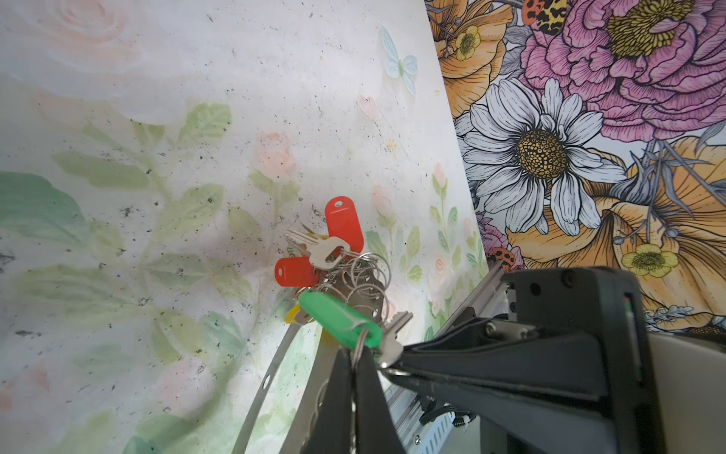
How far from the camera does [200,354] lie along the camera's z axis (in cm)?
19.0

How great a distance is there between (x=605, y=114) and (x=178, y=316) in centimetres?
68.6

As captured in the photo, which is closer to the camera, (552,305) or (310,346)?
(552,305)

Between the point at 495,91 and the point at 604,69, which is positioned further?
the point at 495,91

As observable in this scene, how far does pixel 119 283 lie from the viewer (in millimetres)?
167

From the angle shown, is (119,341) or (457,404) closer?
(457,404)

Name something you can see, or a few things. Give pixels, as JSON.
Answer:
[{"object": "green tag", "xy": [337, 318]}, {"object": "thin wire ring", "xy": [360, 345]}, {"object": "keys", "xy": [326, 252]}]

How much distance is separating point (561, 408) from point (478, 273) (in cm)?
48.0

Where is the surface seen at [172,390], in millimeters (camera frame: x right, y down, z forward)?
(-125, 112, 176)

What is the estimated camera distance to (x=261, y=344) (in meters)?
0.221

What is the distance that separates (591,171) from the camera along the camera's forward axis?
485mm

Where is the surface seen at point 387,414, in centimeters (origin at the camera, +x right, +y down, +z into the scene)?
(0.9, 4.7, 6.5)

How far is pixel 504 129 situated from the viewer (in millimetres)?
570

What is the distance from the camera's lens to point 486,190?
0.620 metres

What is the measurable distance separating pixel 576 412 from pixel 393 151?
1.131 feet

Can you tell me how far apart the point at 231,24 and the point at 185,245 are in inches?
7.98

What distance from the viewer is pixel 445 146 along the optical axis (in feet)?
1.701

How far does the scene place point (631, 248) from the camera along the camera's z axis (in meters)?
0.470
